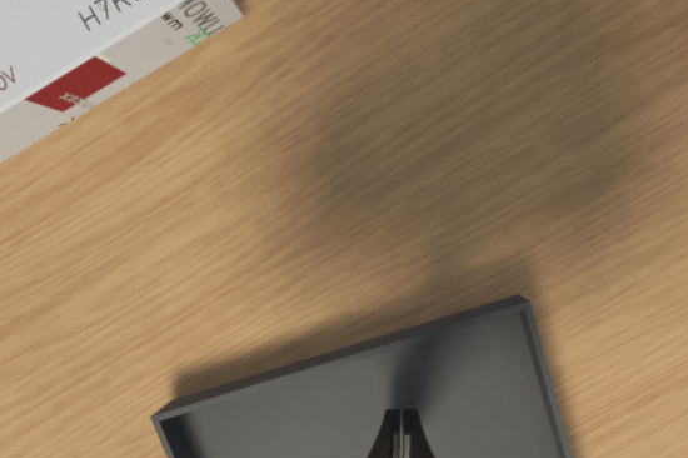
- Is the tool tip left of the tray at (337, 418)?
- no
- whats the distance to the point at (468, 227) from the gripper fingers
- 6.5 cm
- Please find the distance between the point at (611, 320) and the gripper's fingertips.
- 7.4 cm
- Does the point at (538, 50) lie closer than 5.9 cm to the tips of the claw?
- no
